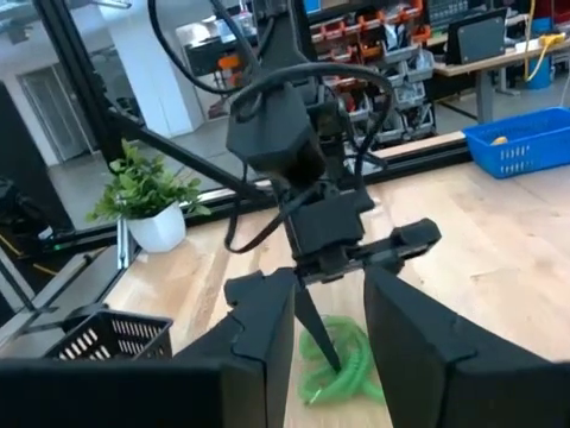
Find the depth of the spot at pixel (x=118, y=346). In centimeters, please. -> About 40.7 cm.
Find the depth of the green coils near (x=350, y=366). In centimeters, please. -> About 30.8 cm.
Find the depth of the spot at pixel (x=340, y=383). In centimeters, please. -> About 30.0 cm.
